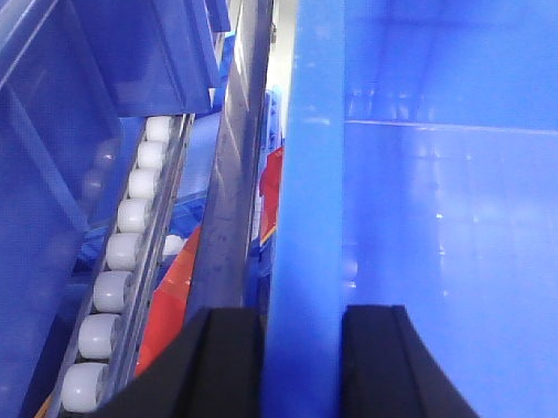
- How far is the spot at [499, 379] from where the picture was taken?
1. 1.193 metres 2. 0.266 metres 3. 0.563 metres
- 2. 0.266 metres
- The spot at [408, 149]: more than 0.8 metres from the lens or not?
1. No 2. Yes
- 1. No
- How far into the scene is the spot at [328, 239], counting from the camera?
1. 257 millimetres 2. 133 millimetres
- 2. 133 millimetres
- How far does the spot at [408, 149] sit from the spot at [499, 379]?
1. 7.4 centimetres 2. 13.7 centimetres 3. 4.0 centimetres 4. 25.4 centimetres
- 2. 13.7 centimetres
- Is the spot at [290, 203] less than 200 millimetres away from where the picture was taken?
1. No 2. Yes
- 2. Yes
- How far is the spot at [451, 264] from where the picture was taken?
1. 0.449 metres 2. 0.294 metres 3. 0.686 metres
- 2. 0.294 metres
